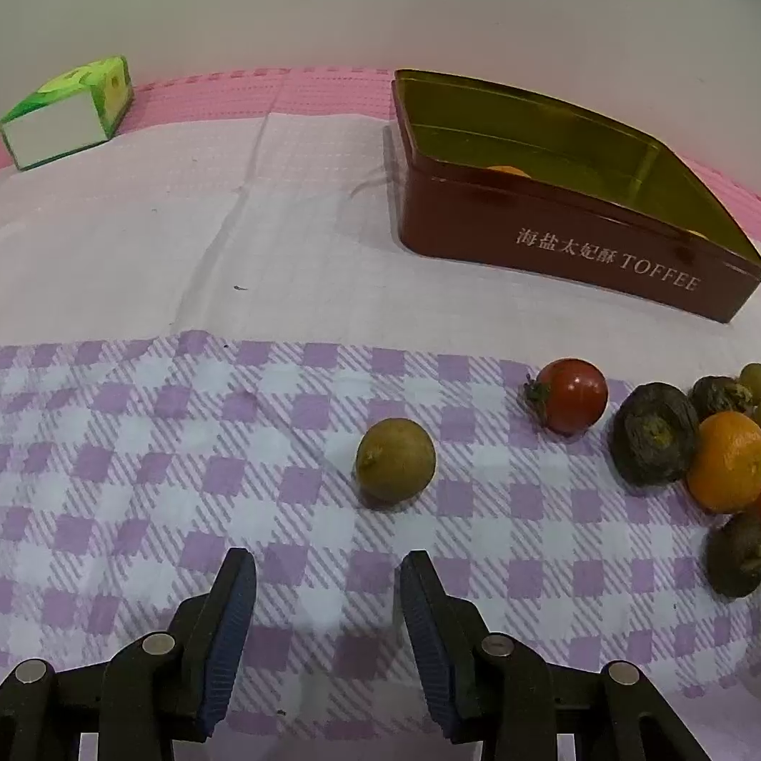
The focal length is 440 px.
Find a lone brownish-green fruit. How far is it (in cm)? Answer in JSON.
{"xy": [394, 460], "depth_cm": 12.4}
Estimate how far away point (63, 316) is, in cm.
17.9
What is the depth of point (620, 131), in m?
0.227
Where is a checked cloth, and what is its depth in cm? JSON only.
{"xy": [108, 462], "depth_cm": 14.3}
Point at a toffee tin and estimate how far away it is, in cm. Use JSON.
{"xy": [573, 248], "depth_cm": 17.3}
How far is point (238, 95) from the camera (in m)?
0.313
